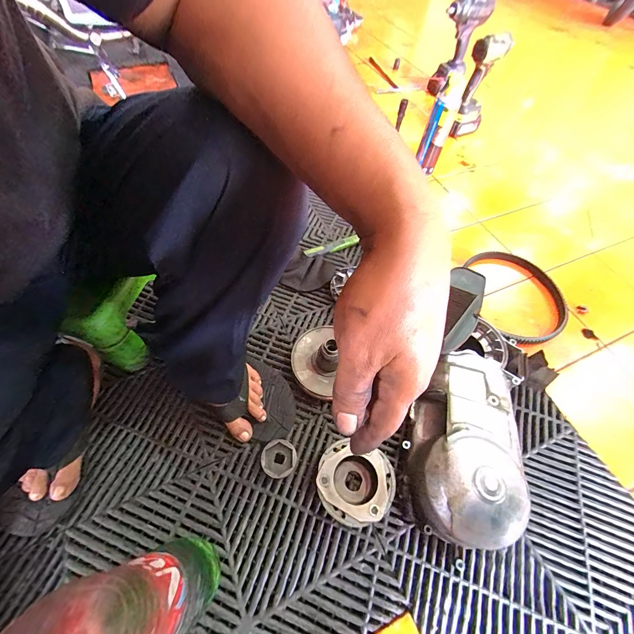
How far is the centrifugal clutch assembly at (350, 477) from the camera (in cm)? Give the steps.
Edge pixels: (348, 439), (349, 527)
Actual span across the line of sight ≈ 13.4 cm
Span in the image = √((349 − 348)² + (527 − 439)²) = 88 px
Focal length ≈ 300 px
Depth = focal length × actual span ÷ span in the image = 300 × 13.4 ÷ 88 = 45.7 cm
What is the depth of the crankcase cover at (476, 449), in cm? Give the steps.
Edge pixels: (454, 351), (488, 550)
Actual span across the line of sight ≈ 31.6 cm
Span in the image = √((488 − 454)² + (550 − 351)²) = 202 px
Depth = focal length × actual span ÷ span in the image = 300 × 31.6 ÷ 202 = 46.9 cm
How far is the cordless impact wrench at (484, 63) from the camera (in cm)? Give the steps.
Edge pixels: (499, 33), (453, 138)
Actual span across the line of sight ≈ 35.9 cm
Span in the image = √((499 − 453)² + (138 − 33)²) = 115 px
Depth = focal length × actual span ÷ span in the image = 300 × 35.9 ÷ 115 = 93.7 cm
